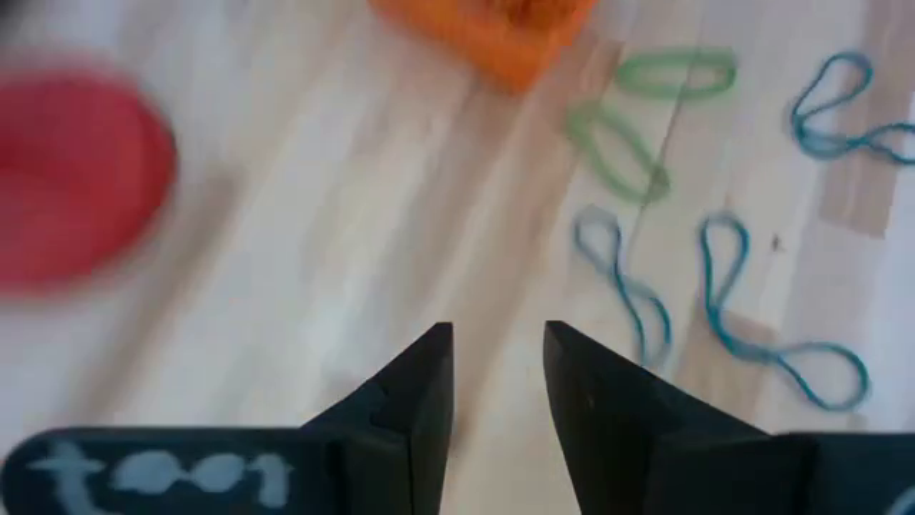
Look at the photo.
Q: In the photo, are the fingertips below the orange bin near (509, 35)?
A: Yes.
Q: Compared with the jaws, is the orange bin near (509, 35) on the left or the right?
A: Right.
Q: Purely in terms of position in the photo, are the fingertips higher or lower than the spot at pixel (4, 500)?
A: Higher.
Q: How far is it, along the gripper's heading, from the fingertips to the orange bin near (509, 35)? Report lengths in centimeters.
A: 17.5 cm.
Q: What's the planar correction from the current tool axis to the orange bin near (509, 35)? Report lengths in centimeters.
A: Right 1.5 cm; up 8.5 cm.
